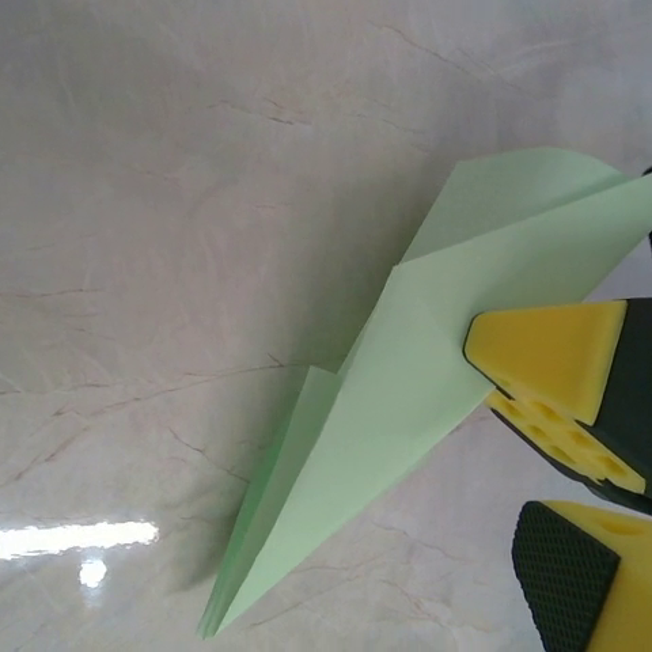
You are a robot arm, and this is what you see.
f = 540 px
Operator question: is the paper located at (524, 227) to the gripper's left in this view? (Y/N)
N

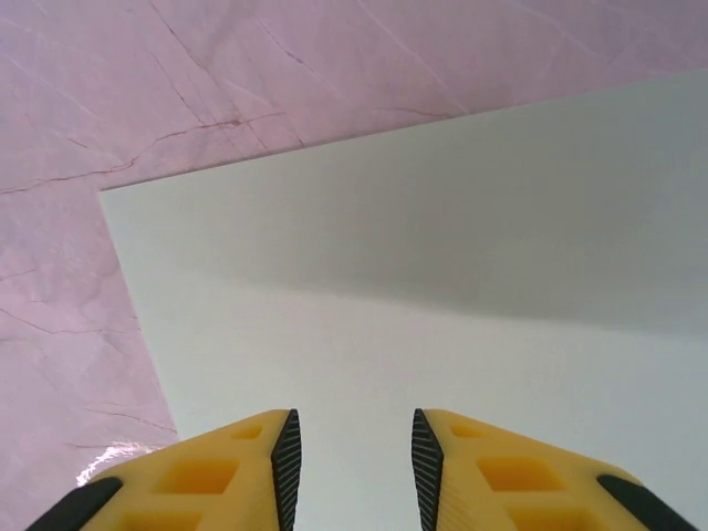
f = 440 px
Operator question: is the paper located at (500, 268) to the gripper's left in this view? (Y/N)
N

